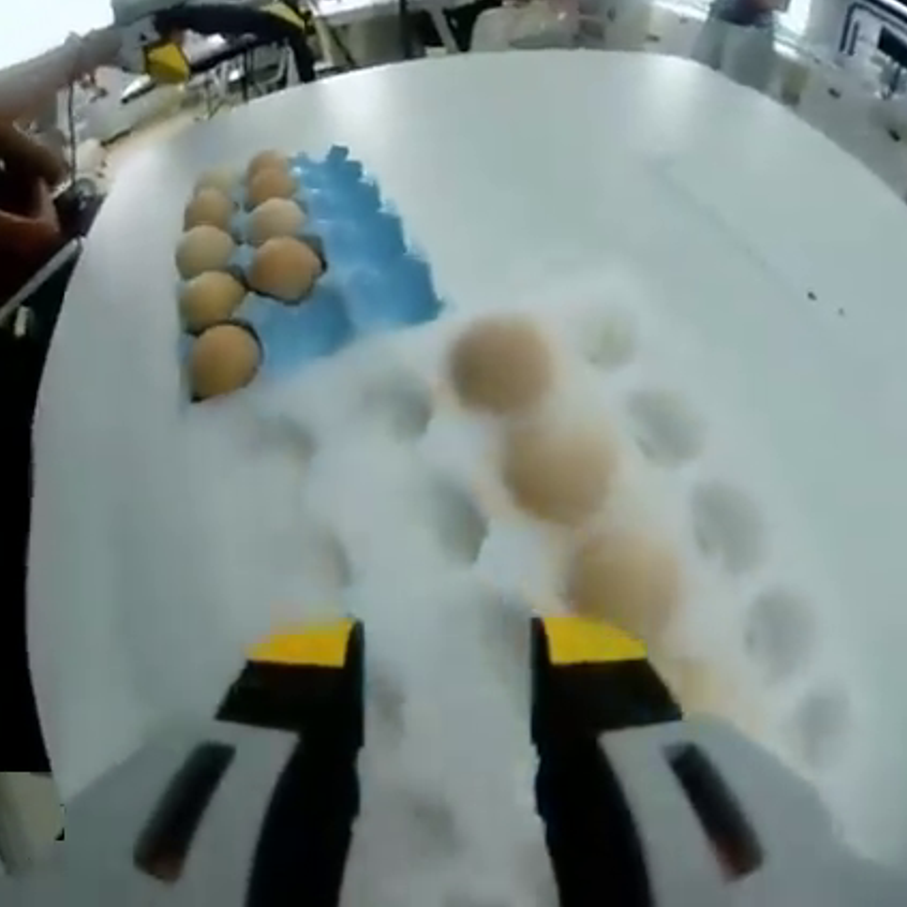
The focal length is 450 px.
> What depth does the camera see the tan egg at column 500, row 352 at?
17.7 cm
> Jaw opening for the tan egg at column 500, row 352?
4.1 cm
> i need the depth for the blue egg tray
22.5 cm
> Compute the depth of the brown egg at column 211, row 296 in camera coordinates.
20.4 cm
